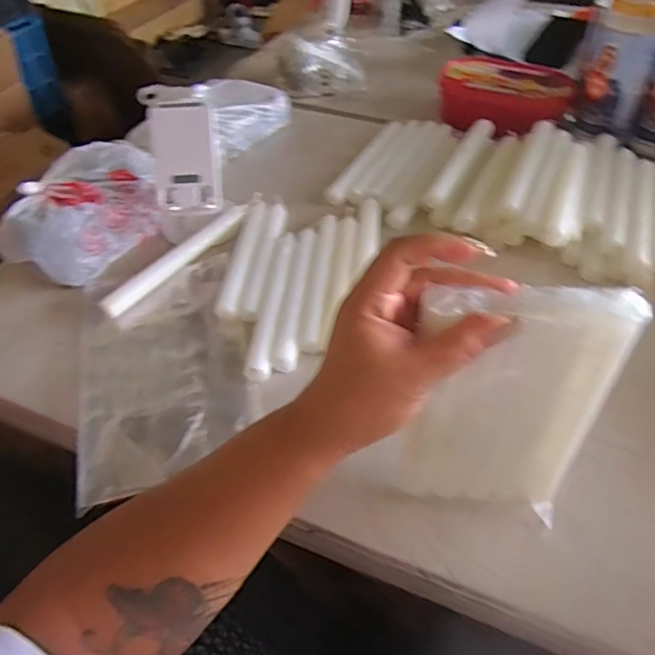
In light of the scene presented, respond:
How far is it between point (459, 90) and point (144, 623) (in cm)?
76.0

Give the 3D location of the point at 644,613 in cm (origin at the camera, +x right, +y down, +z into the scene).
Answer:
(20.7, 18.6, 36.2)

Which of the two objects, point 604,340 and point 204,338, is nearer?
point 604,340

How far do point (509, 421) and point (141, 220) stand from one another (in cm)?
47.5

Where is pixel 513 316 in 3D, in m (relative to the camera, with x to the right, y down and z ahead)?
(0.093, -0.006, 0.274)

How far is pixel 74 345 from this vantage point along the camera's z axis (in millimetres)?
548

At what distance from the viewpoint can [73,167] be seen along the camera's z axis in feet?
2.048

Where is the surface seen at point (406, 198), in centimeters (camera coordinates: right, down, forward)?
(9.5, -15.6, 65.7)

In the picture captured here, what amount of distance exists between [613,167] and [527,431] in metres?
0.460

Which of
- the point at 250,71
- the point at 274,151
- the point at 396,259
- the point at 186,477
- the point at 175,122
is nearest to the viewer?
the point at 396,259

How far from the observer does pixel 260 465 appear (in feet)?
0.989

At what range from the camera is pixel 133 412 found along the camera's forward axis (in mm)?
483

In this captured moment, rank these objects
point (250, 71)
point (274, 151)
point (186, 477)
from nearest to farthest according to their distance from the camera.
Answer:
point (186, 477)
point (274, 151)
point (250, 71)

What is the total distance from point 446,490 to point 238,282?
29.4cm

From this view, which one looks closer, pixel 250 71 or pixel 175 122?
pixel 175 122

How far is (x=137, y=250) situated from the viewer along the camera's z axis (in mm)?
637

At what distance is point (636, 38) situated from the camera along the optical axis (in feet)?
2.147

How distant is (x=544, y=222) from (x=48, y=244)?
1.688ft

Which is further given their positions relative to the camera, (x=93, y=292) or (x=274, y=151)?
(x=274, y=151)

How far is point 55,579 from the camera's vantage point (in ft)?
1.017

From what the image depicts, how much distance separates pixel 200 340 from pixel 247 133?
1.226 feet

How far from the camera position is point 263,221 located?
64.5 cm

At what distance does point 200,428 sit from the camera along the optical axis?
17.81 inches
